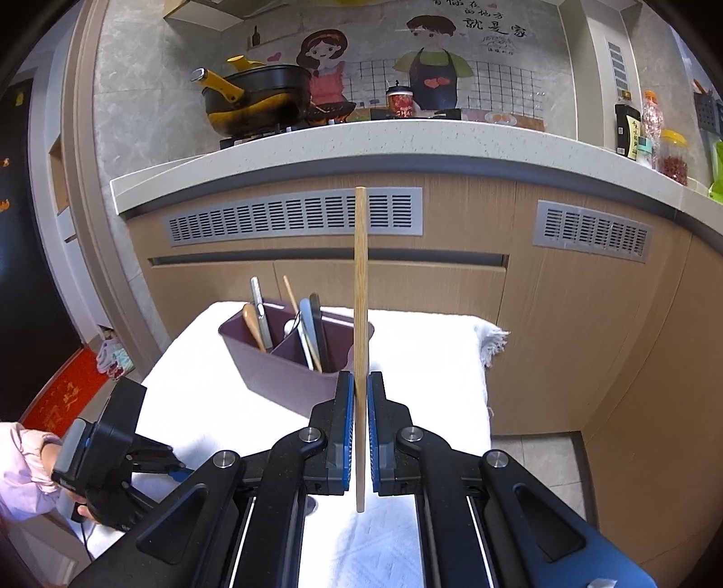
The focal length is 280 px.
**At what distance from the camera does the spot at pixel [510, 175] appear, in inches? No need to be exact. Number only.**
14

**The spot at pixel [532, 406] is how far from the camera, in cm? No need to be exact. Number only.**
59

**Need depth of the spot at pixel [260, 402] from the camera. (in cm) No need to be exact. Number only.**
35

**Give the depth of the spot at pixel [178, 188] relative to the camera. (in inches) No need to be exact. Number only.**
18

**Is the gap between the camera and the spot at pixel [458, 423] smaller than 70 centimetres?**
Yes.

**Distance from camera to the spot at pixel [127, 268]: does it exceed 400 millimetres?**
Yes.

